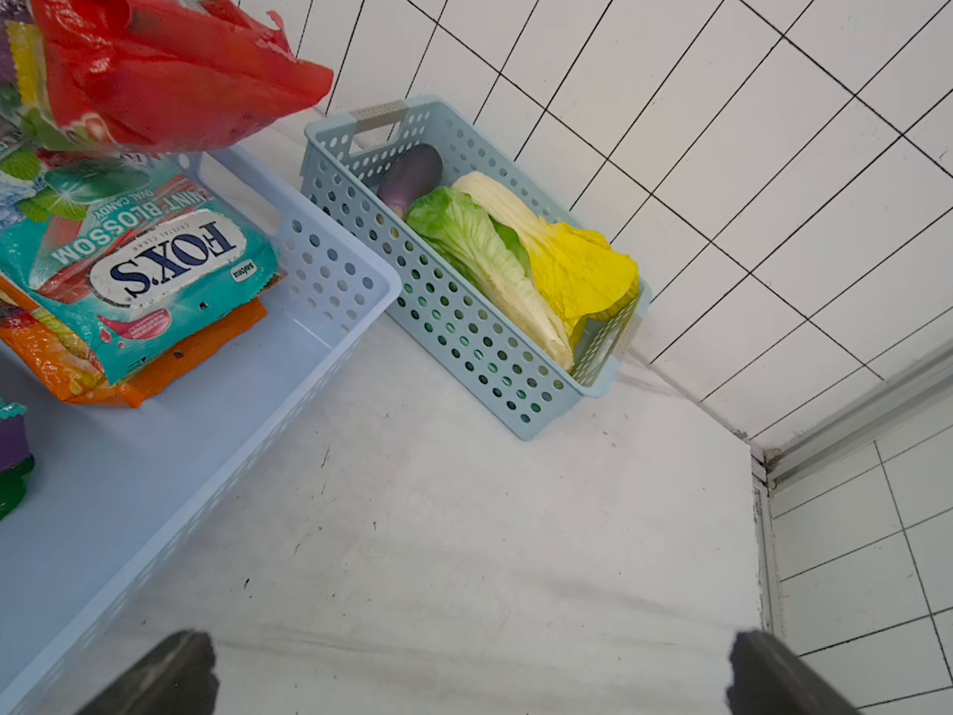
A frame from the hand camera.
(1) Would the basket near <442, 309> remain out ahead of the end effector after it moves 14 cm forward?
Solution: Yes
(2) do i go right to grab the red bag near <28, 7>?
Solution: No
(3) How far forward of the tool tip is the orange-edged bag near <55, 352>, along the tool axis (centimetres)?
Solution: ~19.1 cm
(4) gripper has to go right for the orange-edged bag near <55, 352>?
Solution: No
(5) Please tell me if, in the camera image, the end effector must shift up or down to be aimed at the red bag near <28, 7>.
Solution: Up
(6) How far ahead of the fingertips, along the gripper's axis, is the red bag near <28, 7> (centimetres)?
Solution: ~14.1 cm
